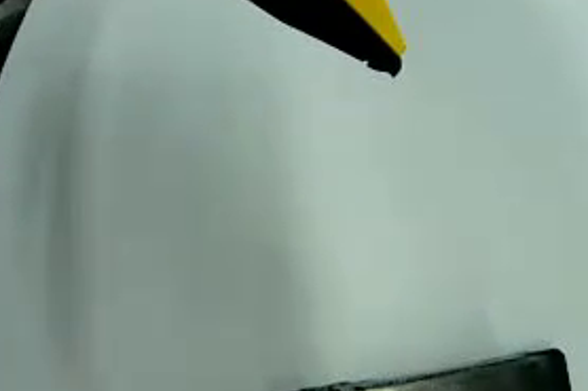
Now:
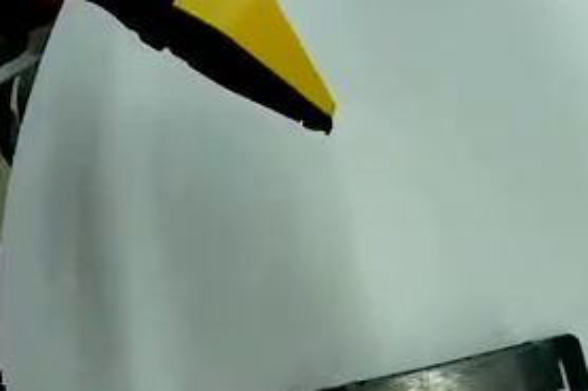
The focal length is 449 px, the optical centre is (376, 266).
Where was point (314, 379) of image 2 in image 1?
[298, 375]
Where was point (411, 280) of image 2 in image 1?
[404, 278]
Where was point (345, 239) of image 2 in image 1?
[339, 229]
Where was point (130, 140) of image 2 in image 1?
[114, 98]
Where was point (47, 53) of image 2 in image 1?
out of view
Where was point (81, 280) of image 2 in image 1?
[49, 246]
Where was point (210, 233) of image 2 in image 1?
[194, 208]
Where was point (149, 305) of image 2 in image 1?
[122, 280]
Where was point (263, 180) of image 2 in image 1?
[256, 157]
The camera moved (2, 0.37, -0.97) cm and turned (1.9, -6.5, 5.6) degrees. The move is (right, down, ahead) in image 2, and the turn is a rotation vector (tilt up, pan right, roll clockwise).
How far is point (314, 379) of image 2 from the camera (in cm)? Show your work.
Match in image 1: (298, 375)
Lens distortion: small
Without the rotation = (298, 375) rotated by (-1.9, 6.5, -5.6) degrees = (361, 394)
Parallax in x = 361 − 314 = 47 px
Pixels from centre = 361 − 376 = -15 px
Depth = (focal length × move right − pixels from centre × move ahead) / parallax = (449 × 2 − (-15) × (-0.97)) / 47 = (898 − 14.55) / 47 = 883.45 / 47 = 18.8 cm
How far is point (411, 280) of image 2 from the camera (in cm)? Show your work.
Match in image 1: (404, 278)
Lens distortion: small
Without the rotation = (404, 278) rotated by (-1.9, 6.5, -5.6) degrees = (458, 288)
Parallax in x = 458 − 411 = 47 px
Pixels from centre = 458 − 376 = 82 px
Depth = (focal length × move right − pixels from centre × move ahead) / parallax = (449 × 2 − 82 × (-0.97)) / 47 = (898 − (-79.54)) / 47 = 977.54 / 47 = 20.8 cm
